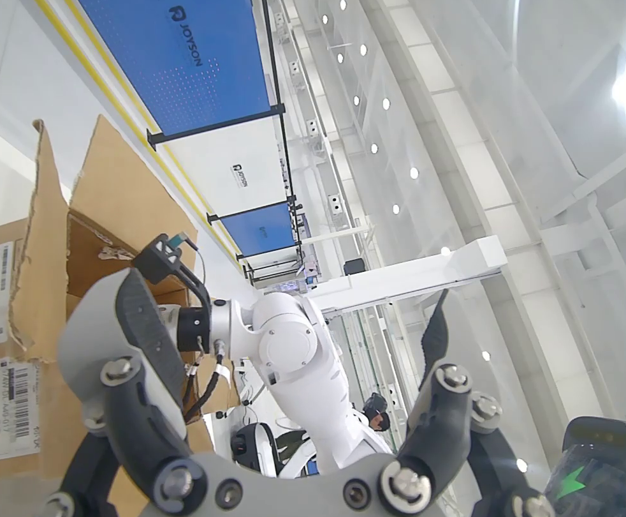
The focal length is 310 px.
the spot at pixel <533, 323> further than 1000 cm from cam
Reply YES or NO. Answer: NO
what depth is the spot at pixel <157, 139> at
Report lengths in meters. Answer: It's roughly 2.415 m from the lens.
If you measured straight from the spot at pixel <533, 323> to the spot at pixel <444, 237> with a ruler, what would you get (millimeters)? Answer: 2370 mm or so.
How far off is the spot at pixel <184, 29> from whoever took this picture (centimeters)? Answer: Depth: 182.5 cm.
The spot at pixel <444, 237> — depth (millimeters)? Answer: About 6771 mm.
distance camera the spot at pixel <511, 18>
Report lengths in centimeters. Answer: I'd estimate 531.4 cm.
